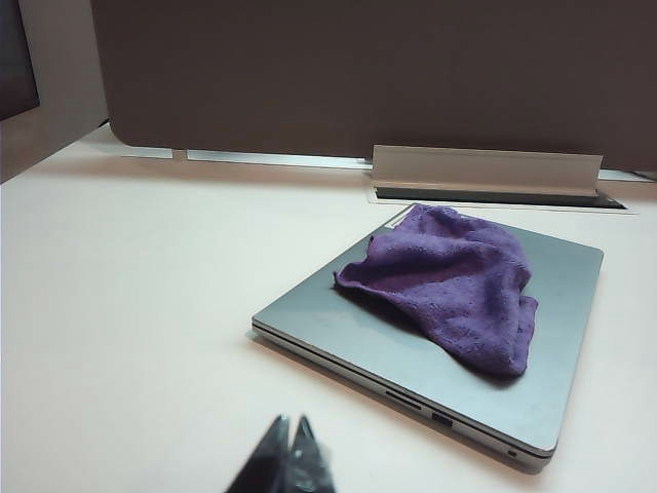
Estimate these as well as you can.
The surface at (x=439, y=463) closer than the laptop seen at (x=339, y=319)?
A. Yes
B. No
A
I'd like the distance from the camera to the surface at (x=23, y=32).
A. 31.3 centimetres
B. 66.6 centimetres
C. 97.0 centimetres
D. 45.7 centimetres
C
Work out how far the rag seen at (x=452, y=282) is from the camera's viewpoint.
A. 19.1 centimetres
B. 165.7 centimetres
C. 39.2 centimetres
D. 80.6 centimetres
C
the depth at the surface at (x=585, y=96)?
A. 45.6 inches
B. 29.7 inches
B
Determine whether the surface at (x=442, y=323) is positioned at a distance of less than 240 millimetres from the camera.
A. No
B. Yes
A
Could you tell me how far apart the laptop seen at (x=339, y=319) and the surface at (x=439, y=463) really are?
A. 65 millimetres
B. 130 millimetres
B
